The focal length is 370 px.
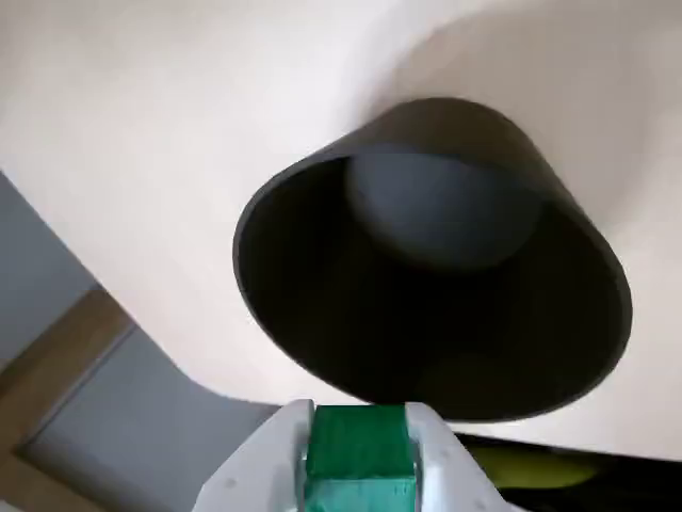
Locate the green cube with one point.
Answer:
(359, 449)

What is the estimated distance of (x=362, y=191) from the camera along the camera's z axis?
0.22 m

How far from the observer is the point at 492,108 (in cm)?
17.2

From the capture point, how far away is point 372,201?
0.22 m

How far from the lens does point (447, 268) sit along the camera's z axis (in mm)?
232

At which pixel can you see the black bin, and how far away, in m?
[432, 268], 0.236 m

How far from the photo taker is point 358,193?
0.22 m

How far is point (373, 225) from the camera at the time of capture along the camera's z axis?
0.759 ft

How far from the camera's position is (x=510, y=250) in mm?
209

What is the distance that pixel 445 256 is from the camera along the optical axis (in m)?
0.23
